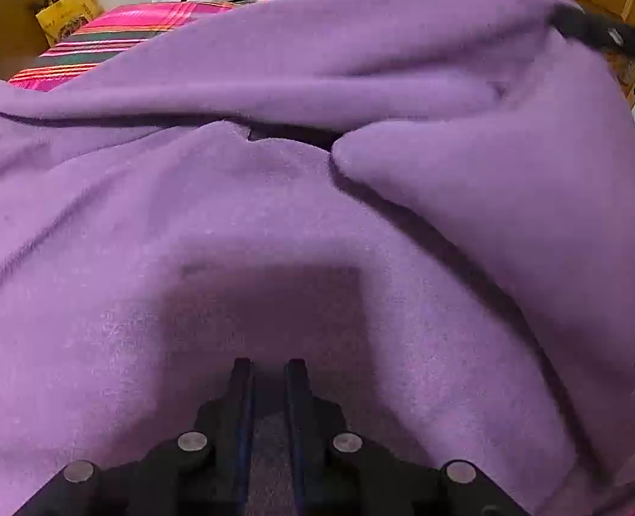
| range point [265, 305] to point [291, 37] (cm) | 12.8 |
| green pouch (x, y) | not visible |
| purple fleece garment (x, y) | [94, 242] |
